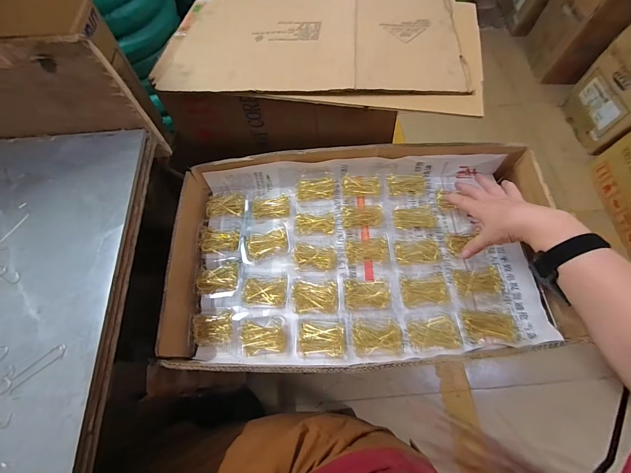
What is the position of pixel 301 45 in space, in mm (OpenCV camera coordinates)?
(-26, -347, 542)

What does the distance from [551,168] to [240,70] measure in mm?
1569

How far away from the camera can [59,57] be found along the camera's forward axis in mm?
363

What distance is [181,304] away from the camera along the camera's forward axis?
0.483m

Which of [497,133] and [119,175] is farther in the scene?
[497,133]

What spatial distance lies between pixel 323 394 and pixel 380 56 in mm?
975

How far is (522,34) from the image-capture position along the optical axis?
5.801 ft

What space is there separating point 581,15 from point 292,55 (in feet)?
5.544

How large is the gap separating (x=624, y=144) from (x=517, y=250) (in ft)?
4.079

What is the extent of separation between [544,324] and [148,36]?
136.1 centimetres

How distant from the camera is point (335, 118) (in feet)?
1.969

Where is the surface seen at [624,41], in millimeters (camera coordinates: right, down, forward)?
(1265, -800, 1221)

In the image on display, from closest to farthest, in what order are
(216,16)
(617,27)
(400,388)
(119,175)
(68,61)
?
(68,61), (119,175), (216,16), (400,388), (617,27)

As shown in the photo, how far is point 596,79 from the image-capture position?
1.343m

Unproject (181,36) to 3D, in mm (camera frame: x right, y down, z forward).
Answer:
(-275, -411, 614)

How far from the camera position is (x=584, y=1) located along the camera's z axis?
136.8 cm

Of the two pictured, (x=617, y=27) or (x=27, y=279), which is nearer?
(x=27, y=279)

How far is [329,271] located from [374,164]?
0.223 meters

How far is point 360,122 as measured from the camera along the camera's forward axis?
1.971 ft

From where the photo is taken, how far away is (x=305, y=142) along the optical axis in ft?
2.150

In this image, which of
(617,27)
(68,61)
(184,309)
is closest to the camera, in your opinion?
(68,61)

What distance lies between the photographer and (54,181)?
440 mm

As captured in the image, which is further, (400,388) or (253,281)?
(400,388)
